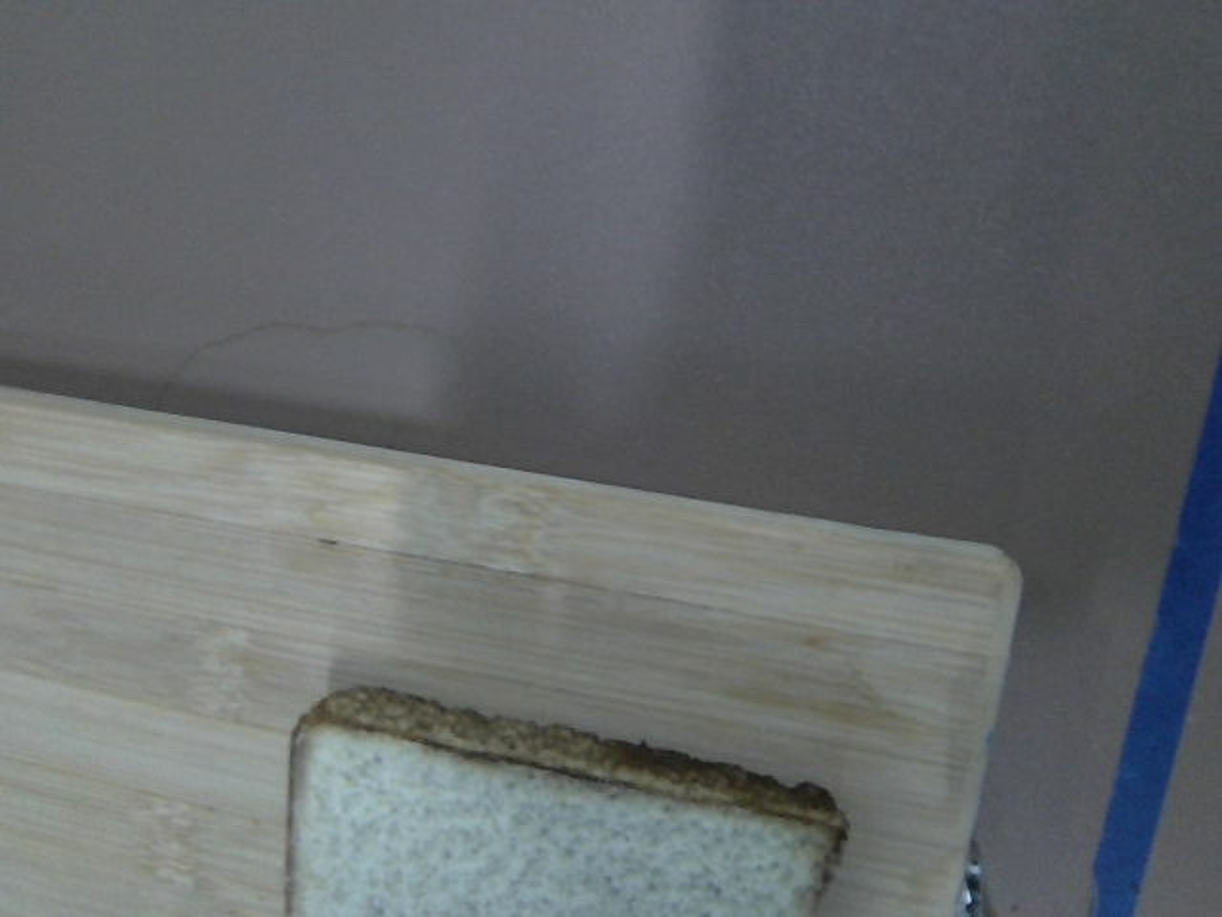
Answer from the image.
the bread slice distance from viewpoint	17.7cm
